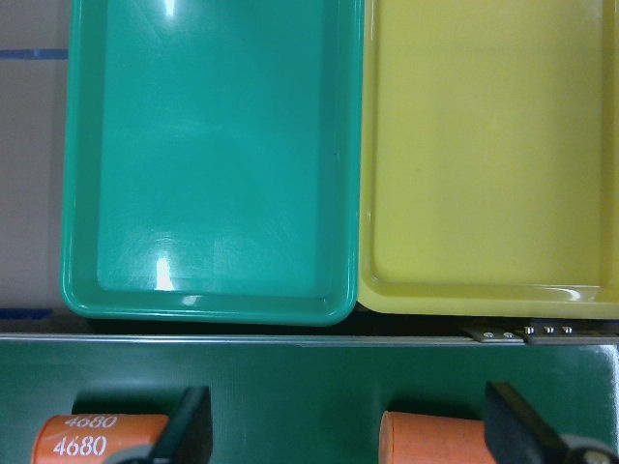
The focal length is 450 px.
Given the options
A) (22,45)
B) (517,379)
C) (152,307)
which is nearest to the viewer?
(517,379)

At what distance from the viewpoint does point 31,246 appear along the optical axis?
0.405m

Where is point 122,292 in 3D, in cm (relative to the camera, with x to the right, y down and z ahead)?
(-16.7, 5.3, 39.8)

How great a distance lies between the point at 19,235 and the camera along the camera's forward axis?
406 mm

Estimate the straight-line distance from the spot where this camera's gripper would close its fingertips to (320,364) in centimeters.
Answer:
17.9

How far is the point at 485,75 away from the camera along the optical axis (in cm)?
39.9

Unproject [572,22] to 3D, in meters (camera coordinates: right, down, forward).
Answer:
(0.232, -0.187, 0.398)

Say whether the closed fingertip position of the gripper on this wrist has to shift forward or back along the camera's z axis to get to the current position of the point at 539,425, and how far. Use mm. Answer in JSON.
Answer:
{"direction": "back", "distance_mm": 45}

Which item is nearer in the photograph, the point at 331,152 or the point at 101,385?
the point at 101,385

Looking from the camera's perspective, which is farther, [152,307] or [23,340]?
[152,307]

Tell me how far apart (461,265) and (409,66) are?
0.601 ft

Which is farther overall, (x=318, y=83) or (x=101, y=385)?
(x=318, y=83)

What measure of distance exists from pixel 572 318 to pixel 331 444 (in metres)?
0.221

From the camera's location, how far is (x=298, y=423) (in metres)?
0.334

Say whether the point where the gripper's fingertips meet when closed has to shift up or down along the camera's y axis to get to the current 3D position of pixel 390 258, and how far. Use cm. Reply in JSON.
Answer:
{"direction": "up", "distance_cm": 3.4}

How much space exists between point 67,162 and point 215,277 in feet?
0.522

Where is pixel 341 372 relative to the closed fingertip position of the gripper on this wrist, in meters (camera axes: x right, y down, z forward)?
(0.011, 0.047, 0.173)

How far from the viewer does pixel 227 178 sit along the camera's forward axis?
15.74 inches

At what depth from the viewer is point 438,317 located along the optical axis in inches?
15.39

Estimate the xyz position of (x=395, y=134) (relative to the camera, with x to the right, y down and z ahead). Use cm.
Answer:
(7.4, -8.7, 40.0)

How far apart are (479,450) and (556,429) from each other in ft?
0.241

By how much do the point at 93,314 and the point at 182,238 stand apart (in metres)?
0.096

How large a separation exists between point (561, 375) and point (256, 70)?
0.349 metres

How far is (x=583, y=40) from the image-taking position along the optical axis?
0.398m

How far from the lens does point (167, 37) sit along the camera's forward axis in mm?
403

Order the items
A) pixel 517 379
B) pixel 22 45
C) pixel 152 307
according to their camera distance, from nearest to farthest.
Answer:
1. pixel 517 379
2. pixel 152 307
3. pixel 22 45

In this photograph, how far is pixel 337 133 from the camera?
1.281 ft
